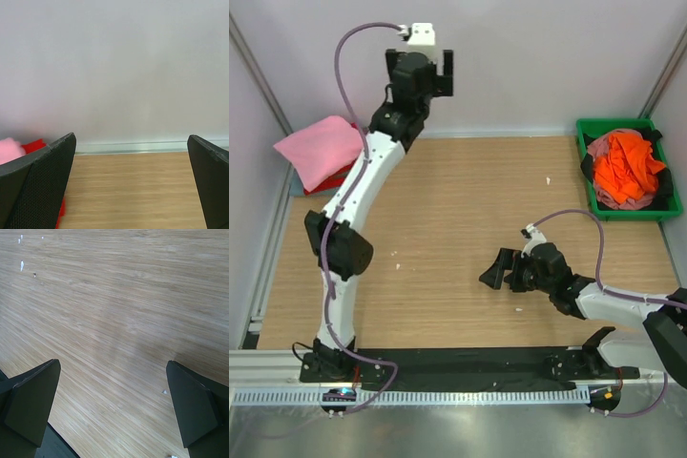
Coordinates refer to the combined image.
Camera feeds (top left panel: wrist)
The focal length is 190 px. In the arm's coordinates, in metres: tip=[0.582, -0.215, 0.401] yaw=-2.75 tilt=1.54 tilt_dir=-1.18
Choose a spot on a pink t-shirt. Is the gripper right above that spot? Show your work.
Pink t-shirt: at (2, 150)
Spot straight below the gripper: (137, 219)
Error right in the image ≈ -0.323 m
Error up in the image ≈ 0.132 m
Image right, in the arm's axes = (cos(yaw), sin(yaw)) = (cos(-2.75), sin(-2.75)) = (-0.924, -0.382)
Image up, in the arm's axes = (-sin(yaw), cos(yaw)) = (0.382, -0.924)
Move = error right · image right + error up · image up = -0.323 · (-0.924, -0.382) + 0.132 · (0.382, -0.924) = (0.349, 0.001) m
New position = tip + move = (0.582, -0.215) + (0.349, 0.001) = (0.931, -0.214) m
Length of the move = √(0.349² + 0.001²) = 0.349 m
Lined up (within 0.02 m)? 0.349 ≥ 0.02, so no
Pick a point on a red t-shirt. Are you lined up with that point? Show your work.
Red t-shirt: at (34, 145)
Spot straight below the gripper: (137, 219)
Error right in the image ≈ -0.269 m
Error up in the image ≈ 0.165 m
Image right, in the arm's axes = (cos(yaw), sin(yaw)) = (cos(-2.75), sin(-2.75)) = (-0.924, -0.382)
Image up, in the arm's axes = (-sin(yaw), cos(yaw)) = (0.382, -0.924)
Move = error right · image right + error up · image up = -0.269 · (-0.924, -0.382) + 0.165 · (0.382, -0.924) = (0.312, -0.050) m
New position = tip + move = (0.582, -0.215) + (0.312, -0.050) = (0.894, -0.265) m
Length of the move = √(0.312² + (-0.050)²) = 0.316 m
Lined up (within 0.02 m)? 0.316 ≥ 0.02, so no
